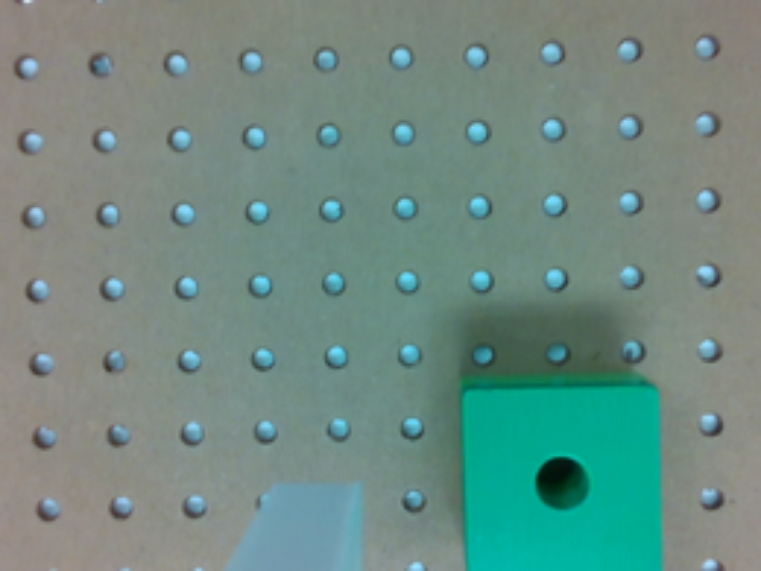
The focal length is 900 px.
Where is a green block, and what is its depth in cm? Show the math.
Pixel: (560, 449)
Opposite edges: (463, 477), (660, 477)
Span in the image = 660 - 463 = 197 px
True span: about 6.0 cm
Depth = focal length * true span / span in the image = 900 * 6.0 / 197 = 27.4 cm
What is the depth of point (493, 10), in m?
0.301
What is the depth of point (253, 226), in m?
0.306
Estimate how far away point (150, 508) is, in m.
0.312
